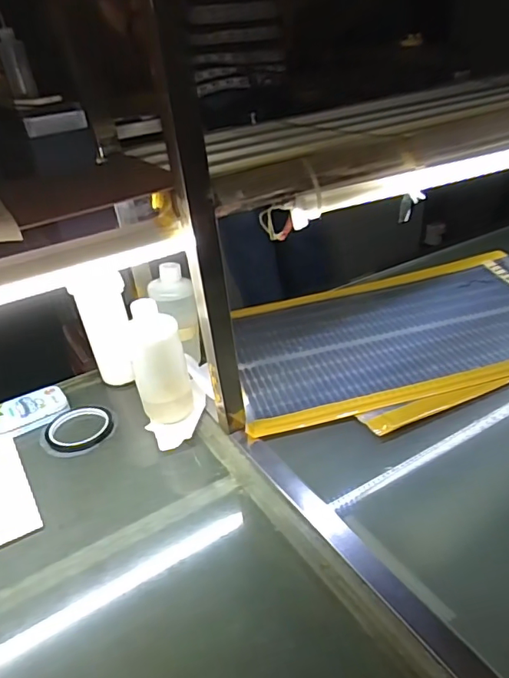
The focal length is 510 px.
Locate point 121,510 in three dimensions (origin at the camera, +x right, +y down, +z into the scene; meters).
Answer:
(-0.160, 0.207, 0.586)

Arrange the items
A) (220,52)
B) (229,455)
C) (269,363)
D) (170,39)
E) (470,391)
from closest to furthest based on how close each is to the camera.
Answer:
1. (170,39)
2. (229,455)
3. (470,391)
4. (269,363)
5. (220,52)

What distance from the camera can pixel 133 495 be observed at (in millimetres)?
606

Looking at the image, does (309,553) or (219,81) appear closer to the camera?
(309,553)

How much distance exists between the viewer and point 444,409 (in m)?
0.692

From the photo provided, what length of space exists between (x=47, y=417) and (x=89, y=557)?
278mm

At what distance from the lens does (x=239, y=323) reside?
3.348 feet

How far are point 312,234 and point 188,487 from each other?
5.921 feet

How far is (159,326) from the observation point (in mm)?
663

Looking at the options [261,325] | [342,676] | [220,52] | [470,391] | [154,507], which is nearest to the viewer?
[342,676]

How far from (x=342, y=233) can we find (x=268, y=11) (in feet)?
2.982

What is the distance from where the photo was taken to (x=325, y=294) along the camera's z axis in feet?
3.705

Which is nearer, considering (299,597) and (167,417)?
(299,597)

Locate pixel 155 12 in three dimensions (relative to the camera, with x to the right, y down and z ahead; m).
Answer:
(-0.081, -0.261, 0.476)

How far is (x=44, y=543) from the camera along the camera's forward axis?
548mm

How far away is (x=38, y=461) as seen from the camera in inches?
26.33

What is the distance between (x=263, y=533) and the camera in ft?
1.753

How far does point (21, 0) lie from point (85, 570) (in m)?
1.726

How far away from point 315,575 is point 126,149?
0.611 m

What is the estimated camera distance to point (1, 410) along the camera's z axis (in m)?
0.746

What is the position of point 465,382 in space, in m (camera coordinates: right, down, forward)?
(0.312, 0.068, 0.742)

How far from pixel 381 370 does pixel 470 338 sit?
0.179m

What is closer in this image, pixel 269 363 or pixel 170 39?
pixel 170 39
